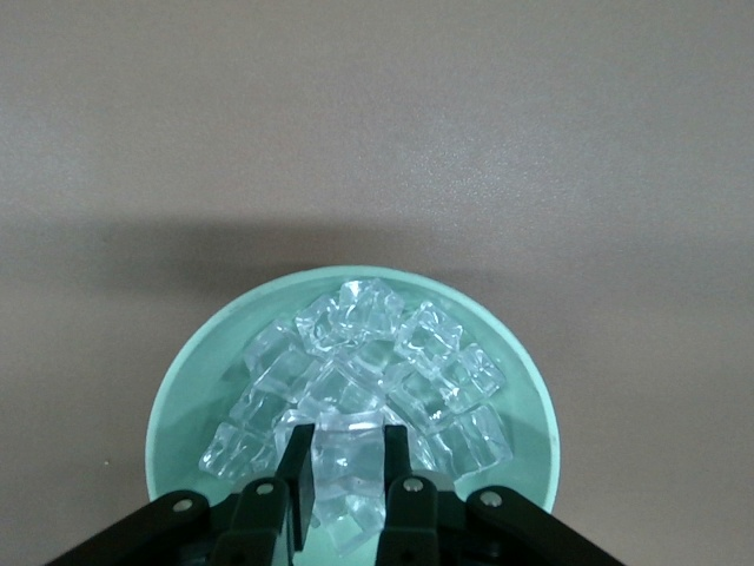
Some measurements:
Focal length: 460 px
Do you know how wide the ice @ (428,339) is?
0.8 inches
Distance of the ice @ (428,339) from the lens?
6.4 inches
